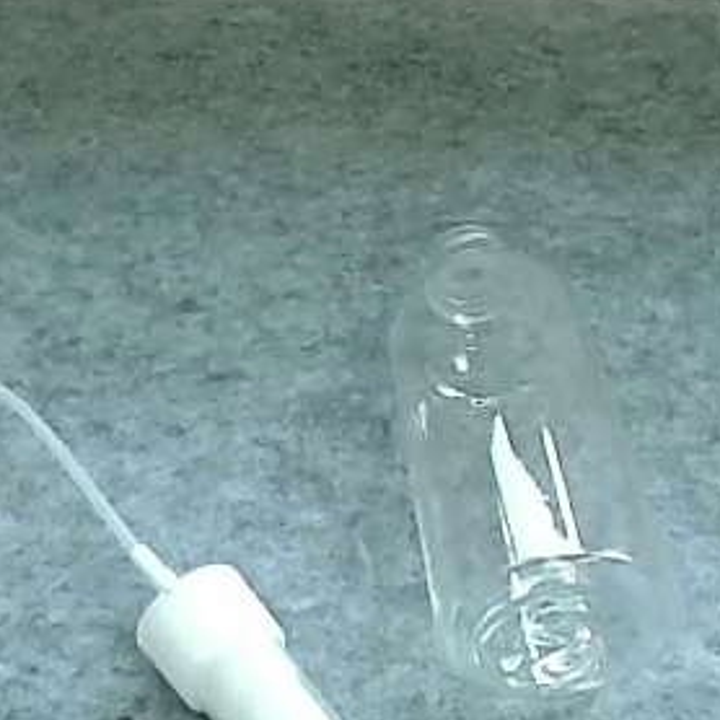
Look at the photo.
Please check if the bottle at pixel column 550, row 589's width goes beyond 1 inch.
=> Yes.
